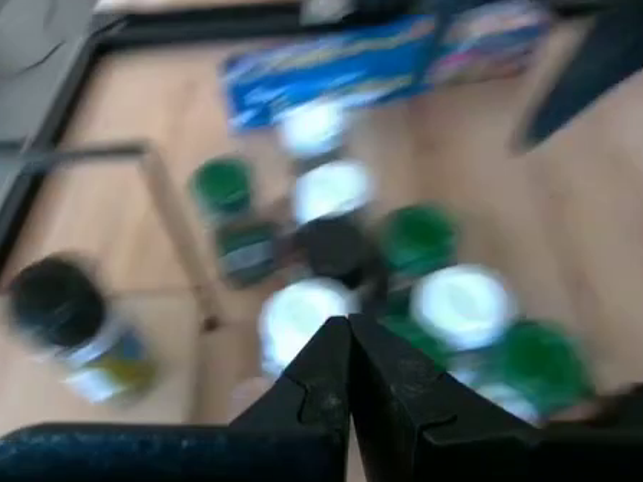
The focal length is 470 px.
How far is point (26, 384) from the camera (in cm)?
30.1
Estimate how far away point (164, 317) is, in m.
0.324
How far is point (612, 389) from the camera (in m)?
0.316
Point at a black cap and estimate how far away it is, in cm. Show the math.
Location: (58, 308)
Opposite edges: (23, 270), (90, 337)
Size in the image = √((90 − 23)² + (337 − 270)²) = 95 px
Actual size ≈ 4.5 cm
Depth = focal length × actual size / size in the image = 470 × 4.5 / 95 = 22.3 cm
